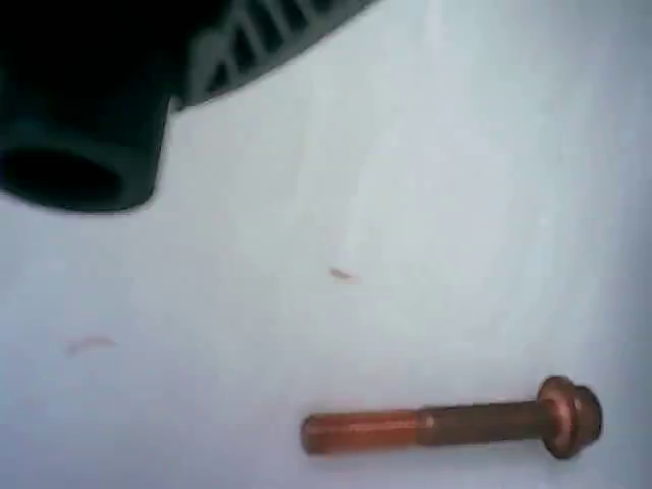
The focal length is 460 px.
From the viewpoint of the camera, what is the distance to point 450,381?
0.803 ft

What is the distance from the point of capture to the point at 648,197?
0.224 m

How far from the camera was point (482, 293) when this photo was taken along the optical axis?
240 millimetres

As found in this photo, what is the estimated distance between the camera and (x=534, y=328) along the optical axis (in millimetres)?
238

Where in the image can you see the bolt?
[447, 424]

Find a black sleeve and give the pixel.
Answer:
(72,153)

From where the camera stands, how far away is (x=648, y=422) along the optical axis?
23.4 centimetres

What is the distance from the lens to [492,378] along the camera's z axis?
24.2cm

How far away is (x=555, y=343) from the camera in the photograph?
0.237 m
